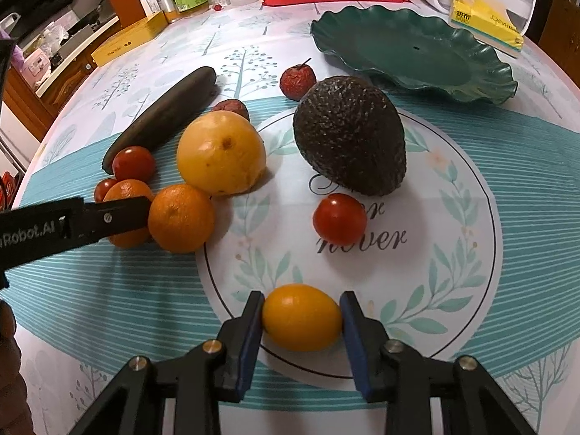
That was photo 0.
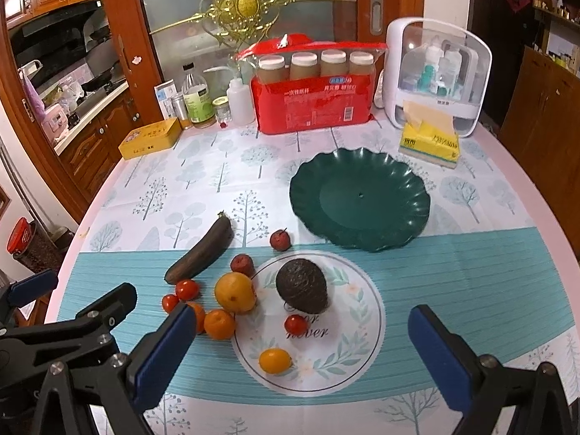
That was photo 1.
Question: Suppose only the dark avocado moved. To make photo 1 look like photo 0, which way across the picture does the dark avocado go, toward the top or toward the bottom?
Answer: Toward the top

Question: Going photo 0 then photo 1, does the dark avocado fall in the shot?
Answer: Yes

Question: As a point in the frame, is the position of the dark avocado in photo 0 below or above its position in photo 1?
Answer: Above

